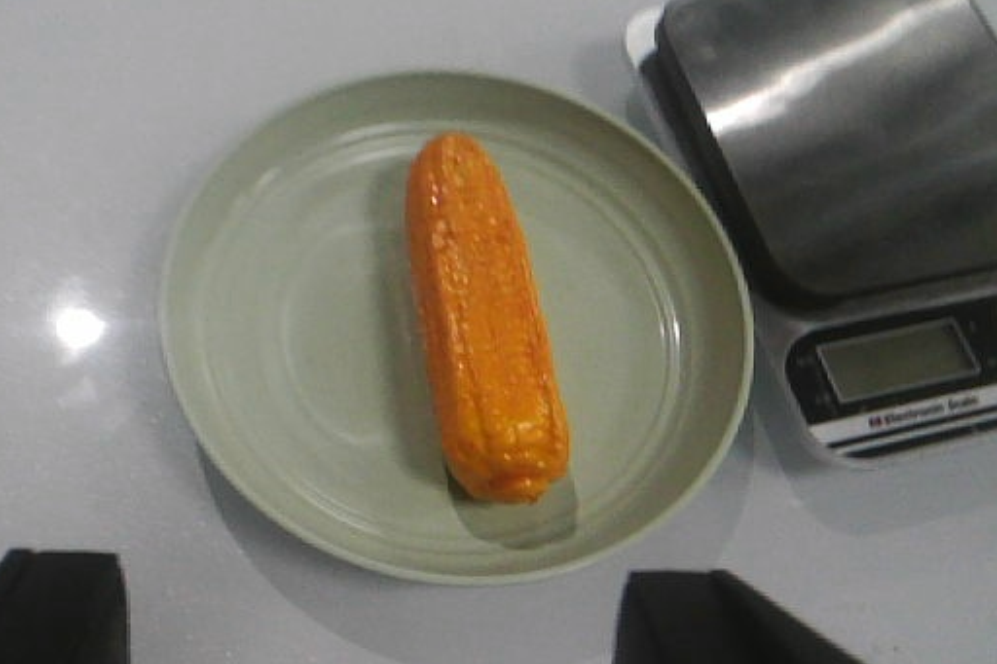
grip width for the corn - 4 cm
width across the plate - 20 cm
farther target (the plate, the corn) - the plate
